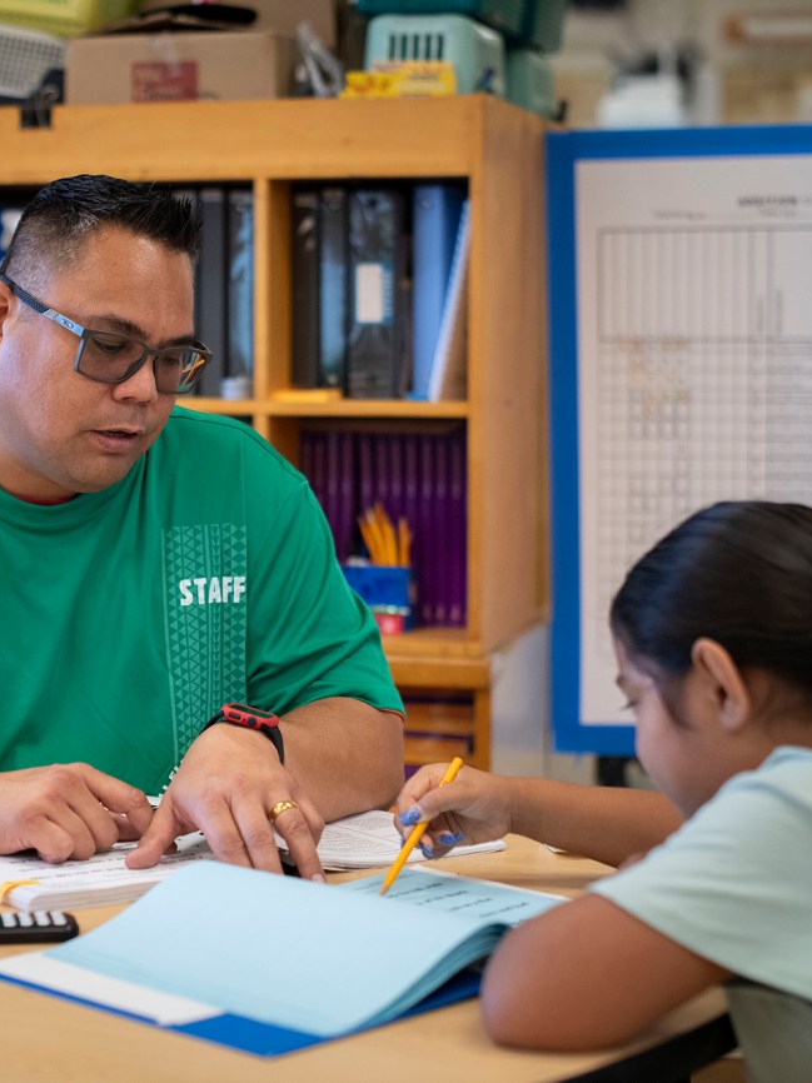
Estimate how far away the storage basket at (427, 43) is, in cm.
293.8
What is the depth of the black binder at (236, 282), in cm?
304.7
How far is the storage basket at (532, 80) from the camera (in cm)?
326.2
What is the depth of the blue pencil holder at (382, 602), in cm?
299.4
